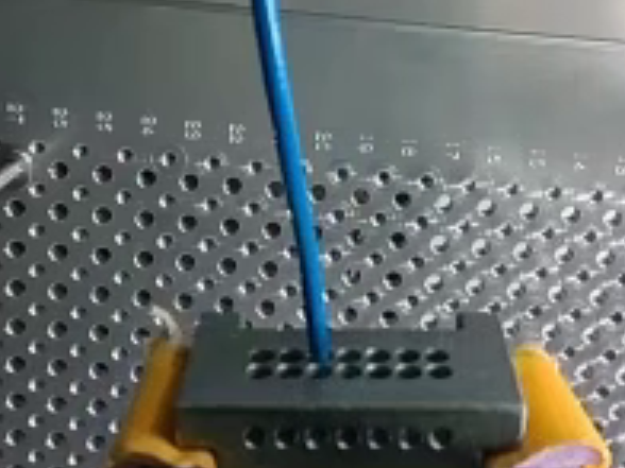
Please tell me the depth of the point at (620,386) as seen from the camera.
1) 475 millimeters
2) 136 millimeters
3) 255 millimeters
1)
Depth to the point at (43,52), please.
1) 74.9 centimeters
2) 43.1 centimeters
2)
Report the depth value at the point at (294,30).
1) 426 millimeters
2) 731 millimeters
1)
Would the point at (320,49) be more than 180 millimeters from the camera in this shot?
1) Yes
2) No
1)
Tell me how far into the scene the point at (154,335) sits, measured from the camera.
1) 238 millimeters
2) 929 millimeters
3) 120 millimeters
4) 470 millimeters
4)
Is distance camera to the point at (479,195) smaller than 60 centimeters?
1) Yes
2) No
1)
